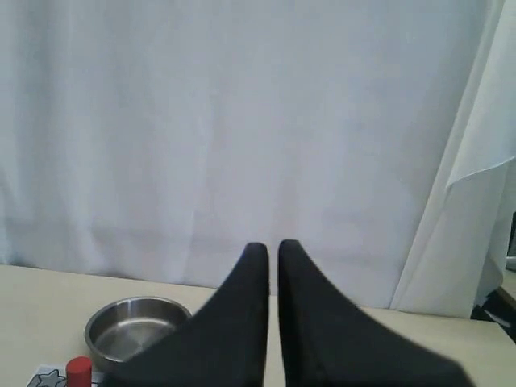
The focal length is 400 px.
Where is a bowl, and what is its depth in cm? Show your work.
Position in the image: (95, 332)
Edge pixels: (89, 349), (170, 300)
Span in pixels = √((170 − 89)² + (349 − 300)²) = 95 px
True span ≈ 17.5 cm
Distance from the camera = focal length × true span ÷ span in pixels = 400 × 17.5 ÷ 95 = 73.7 cm
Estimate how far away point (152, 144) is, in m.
0.82
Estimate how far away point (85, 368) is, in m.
0.57
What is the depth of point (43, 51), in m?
0.78
